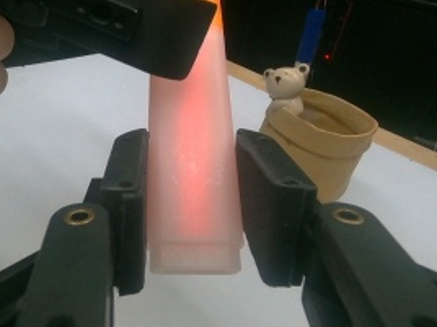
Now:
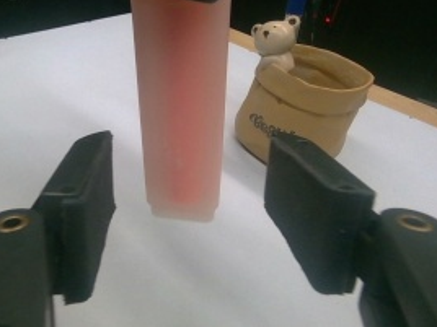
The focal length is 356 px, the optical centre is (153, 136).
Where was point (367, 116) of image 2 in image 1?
[371, 159]
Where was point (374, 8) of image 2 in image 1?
[372, 48]
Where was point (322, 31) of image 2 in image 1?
[321, 66]
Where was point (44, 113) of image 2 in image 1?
[60, 141]
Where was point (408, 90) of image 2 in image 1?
[405, 128]
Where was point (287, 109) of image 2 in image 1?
[296, 150]
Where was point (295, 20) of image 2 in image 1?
[305, 67]
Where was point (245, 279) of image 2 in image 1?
[255, 315]
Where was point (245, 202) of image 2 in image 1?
hidden
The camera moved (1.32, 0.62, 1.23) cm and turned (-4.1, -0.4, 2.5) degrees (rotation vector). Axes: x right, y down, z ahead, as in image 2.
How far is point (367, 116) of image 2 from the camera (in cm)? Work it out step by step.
Same point in image 1: (371, 159)
Lens distortion: small
Without the rotation = (371, 159) rotated by (4.1, 0.4, -2.5) degrees = (374, 124)
Parallax in y = 124 - 116 = 8 px, too small to triangulate
Estimated depth ~ 35.7 cm
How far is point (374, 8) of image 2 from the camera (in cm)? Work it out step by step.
Same point in image 1: (372, 48)
Lens distortion: small
Without the rotation = (372, 48) rotated by (4.1, 0.4, -2.5) degrees = (376, 10)
Parallax in x = 376 - 374 = 2 px, too small to triangulate
Estimated depth ~ 164.0 cm
